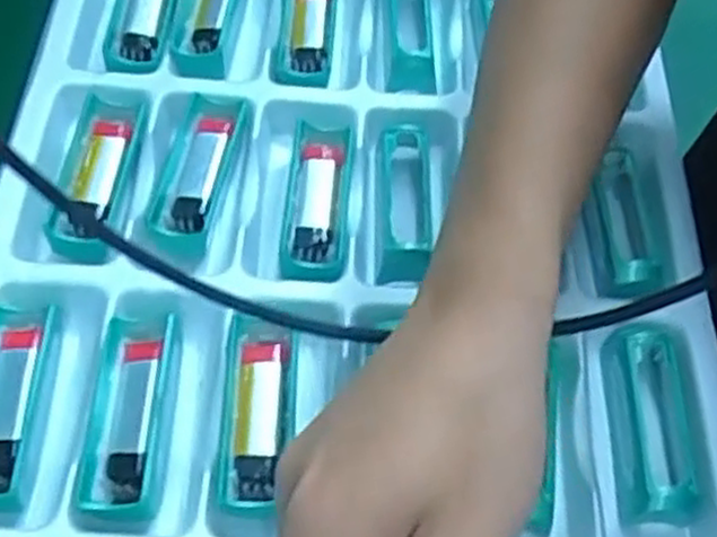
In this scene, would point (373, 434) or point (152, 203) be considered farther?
point (152, 203)

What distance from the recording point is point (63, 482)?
1.112ft

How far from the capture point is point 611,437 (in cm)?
36.0

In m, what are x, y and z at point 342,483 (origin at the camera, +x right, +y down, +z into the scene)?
(-0.004, 0.059, 0.244)

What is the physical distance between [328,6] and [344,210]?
5.11 inches

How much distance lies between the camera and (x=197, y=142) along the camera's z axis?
0.423 m

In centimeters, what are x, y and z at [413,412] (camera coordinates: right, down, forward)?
(1.6, 4.1, 25.4)

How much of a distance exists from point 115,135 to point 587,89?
0.720ft

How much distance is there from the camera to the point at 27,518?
333 mm

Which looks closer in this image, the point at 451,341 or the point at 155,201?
the point at 451,341

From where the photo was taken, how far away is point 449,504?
0.242 meters

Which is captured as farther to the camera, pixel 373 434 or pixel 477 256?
pixel 477 256

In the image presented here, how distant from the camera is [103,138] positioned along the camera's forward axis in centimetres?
41.4

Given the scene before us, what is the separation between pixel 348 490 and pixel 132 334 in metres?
0.158

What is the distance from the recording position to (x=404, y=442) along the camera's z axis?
24.8cm

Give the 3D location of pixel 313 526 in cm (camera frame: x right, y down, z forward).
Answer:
(-1.2, 7.0, 24.2)

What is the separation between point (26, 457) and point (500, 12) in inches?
9.86

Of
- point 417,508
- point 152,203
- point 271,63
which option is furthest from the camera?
point 271,63

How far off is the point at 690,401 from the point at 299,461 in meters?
0.187

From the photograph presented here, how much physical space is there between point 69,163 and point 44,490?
15.2 cm

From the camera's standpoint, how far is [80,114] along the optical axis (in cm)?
41.3

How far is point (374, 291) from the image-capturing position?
0.380 metres

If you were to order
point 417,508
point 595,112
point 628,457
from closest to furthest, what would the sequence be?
point 417,508, point 595,112, point 628,457
